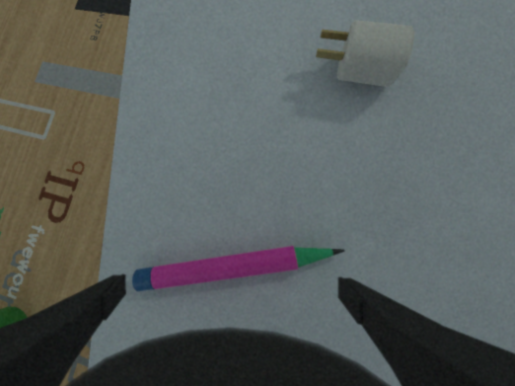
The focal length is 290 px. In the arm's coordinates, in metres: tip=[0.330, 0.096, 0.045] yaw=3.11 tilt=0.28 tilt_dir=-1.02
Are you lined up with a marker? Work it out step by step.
Marker: at (228, 267)
Where the gripper would land: (240, 273)
Offset right in the image ≈ -0.007 m
Offset up in the image ≈ 0.004 m
Image right, in the arm's axes = (cos(yaw), sin(yaw)) = (cos(3.11), sin(3.11)) = (-1.000, 0.032)
Image up, in the arm's axes = (-sin(yaw), cos(yaw)) = (-0.032, -1.000)
Move = offset right × image right + offset up × image up = -0.007 × (-1.000, 0.032) + 0.004 × (-0.032, -1.000) = (0.007, -0.004) m
Target = tip + move = (0.330, 0.096) + (0.007, -0.004) = (0.337, 0.092) m
Distance to move = √(0.007² + (-0.004)²) = 0.008 m
Lined up (within 0.02 m)? 0.008 < 0.02, so yes
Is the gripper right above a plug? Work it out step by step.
Plug: at (371, 51)
Where the gripper would land: (240, 273)
Offset right in the image ≈ 0.073 m
Offset up in the image ≈ 0.120 m
Image right, in the arm's axes = (cos(yaw), sin(yaw)) = (cos(3.11), sin(3.11)) = (-1.000, 0.032)
Image up, in the arm's axes = (-sin(yaw), cos(yaw)) = (-0.032, -1.000)
Move = offset right × image right + offset up × image up = 0.073 × (-1.000, 0.032) + 0.120 × (-0.032, -1.000) = (-0.077, -0.118) m
Target = tip + move = (0.330, 0.096) + (-0.077, -0.118) = (0.253, -0.022) m
Distance to move = √((-0.077)² + (-0.118)²) = 0.141 m
Lined up (within 0.02 m)? 0.141 ≥ 0.02, so no
